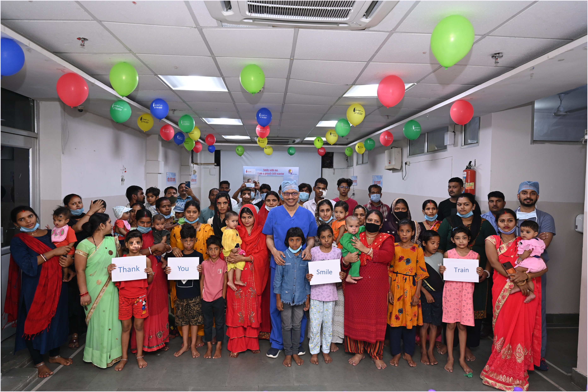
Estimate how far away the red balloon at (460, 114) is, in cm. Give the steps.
Opposite edges: (461, 100), (461, 124)
Real span ≈ 29.7 cm
Apparent span = 124 - 100 = 24 px
Focal length ≈ 330 px
Distance from the camera = focal length × real span / apparent span = 330 × 29.7 / 24 = 408.4 cm
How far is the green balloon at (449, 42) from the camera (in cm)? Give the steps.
Opposite edges: (447, 16), (446, 69)
Real span ≈ 36.6 cm
Apparent span = √((447 - 446)² + (69 - 16)²) = 53 px
Distance from the camera = focal length × real span / apparent span = 330 × 36.6 / 53 = 227.9 cm
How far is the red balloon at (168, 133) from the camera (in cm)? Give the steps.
Opposite edges: (167, 124), (167, 140)
Real span ≈ 30.5 cm
Apparent span = 140 - 124 = 16 px
Distance from the camera = focal length × real span / apparent span = 330 × 30.5 / 16 = 629.1 cm
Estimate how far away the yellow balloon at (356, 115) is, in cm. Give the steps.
Opposite edges: (355, 103), (355, 125)
Real span ≈ 31.5 cm
Apparent span = 125 - 103 = 22 px
Distance from the camera = focal length × real span / apparent span = 330 × 31.5 / 22 = 472.5 cm
